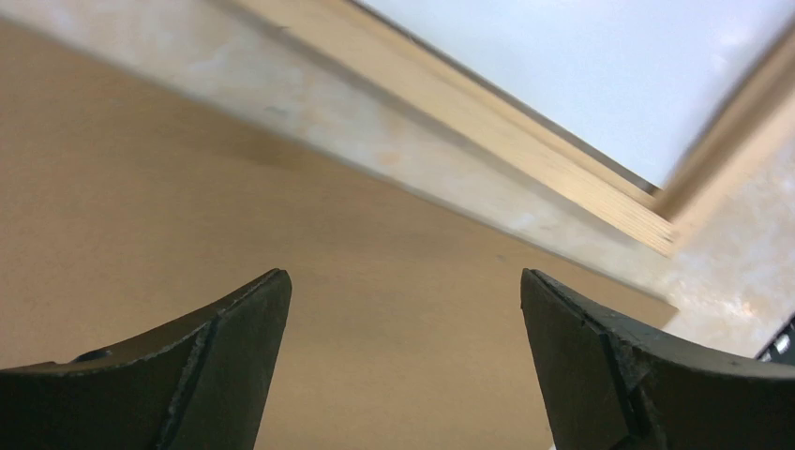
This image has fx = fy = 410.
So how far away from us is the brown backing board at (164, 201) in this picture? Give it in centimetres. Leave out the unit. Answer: 20.0
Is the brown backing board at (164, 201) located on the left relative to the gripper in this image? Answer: yes
